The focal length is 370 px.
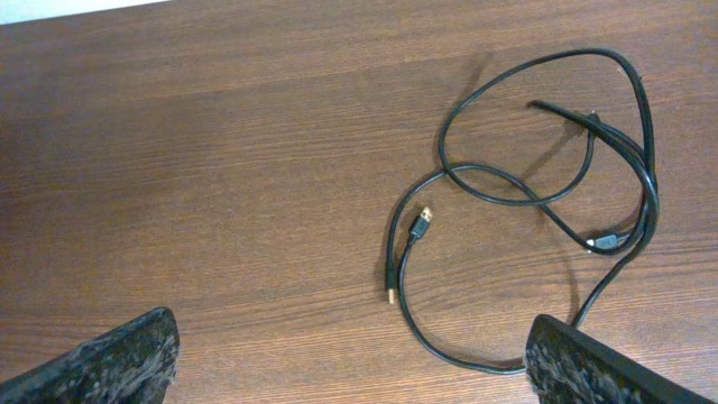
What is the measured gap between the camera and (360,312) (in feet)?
1.140

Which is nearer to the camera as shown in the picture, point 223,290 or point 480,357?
point 480,357

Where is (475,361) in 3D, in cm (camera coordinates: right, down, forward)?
(10.5, 14.5, 32.9)

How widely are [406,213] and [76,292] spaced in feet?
1.140

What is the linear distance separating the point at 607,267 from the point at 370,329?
234 millimetres

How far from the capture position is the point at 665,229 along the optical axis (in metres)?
0.353

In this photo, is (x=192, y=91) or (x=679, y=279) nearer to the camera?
(x=679, y=279)

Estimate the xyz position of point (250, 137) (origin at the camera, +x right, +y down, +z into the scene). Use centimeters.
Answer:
(-12.3, -7.3, 40.9)

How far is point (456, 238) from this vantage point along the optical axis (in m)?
0.362

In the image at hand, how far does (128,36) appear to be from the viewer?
46.4 centimetres

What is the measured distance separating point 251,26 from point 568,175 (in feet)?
1.342

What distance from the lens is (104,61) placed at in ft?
1.491

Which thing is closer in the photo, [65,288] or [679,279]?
[679,279]

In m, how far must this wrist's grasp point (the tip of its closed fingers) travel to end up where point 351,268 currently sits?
0.267

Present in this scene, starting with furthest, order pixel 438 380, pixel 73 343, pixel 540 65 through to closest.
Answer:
pixel 540 65
pixel 73 343
pixel 438 380

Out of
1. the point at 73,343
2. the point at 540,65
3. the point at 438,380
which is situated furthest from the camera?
the point at 540,65

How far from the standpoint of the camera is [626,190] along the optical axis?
366mm

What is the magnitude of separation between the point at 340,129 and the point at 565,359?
35.2 centimetres

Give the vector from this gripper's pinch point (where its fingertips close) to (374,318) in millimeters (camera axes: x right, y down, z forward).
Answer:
(15, 76, 250)

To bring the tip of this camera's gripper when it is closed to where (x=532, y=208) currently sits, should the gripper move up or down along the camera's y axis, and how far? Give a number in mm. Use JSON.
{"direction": "up", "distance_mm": 28}

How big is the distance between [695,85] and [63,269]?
0.705 m

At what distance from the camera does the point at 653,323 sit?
329 mm

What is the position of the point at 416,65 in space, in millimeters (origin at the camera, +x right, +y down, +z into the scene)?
(66, -160, 423)

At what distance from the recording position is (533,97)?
40.3 cm

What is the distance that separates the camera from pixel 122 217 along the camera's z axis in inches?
15.37

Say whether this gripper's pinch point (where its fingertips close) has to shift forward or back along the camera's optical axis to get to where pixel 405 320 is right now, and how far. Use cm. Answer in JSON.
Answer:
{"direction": "forward", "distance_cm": 24.8}

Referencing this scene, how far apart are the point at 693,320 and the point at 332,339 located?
33.0 centimetres
